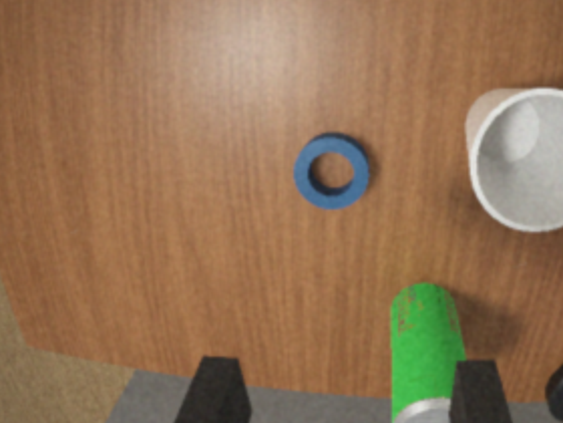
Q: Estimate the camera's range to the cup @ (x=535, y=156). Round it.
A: It's 27 centimetres away.
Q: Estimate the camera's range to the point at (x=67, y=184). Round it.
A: It's 38 centimetres away.
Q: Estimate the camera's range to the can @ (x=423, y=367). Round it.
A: It's 25 centimetres away.
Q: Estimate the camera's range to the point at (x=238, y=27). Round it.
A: It's 30 centimetres away.
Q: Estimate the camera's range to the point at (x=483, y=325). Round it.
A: It's 35 centimetres away.
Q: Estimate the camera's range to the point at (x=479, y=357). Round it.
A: It's 36 centimetres away.
